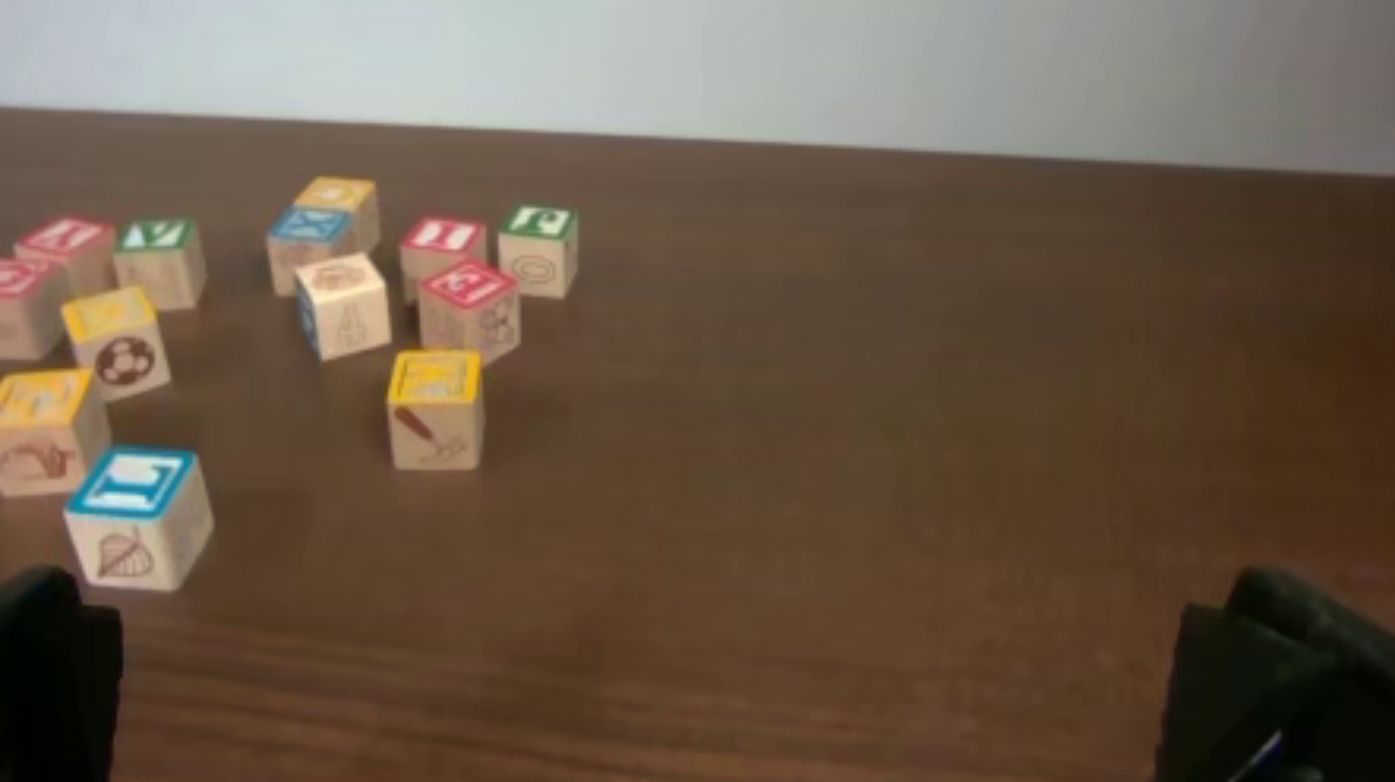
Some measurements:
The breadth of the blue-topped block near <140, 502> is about 4.4 centimeters.
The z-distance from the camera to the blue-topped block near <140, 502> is 30.6 centimeters.
